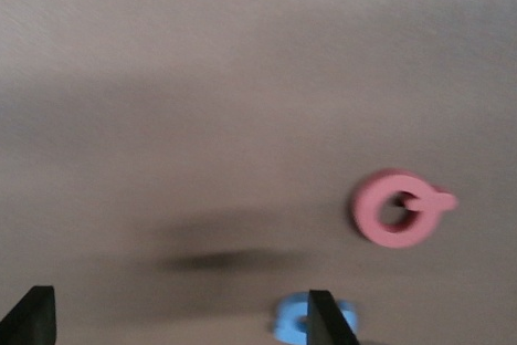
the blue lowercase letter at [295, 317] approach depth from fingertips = 3 centimetres.
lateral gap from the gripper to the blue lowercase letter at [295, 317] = 5 centimetres to the right.
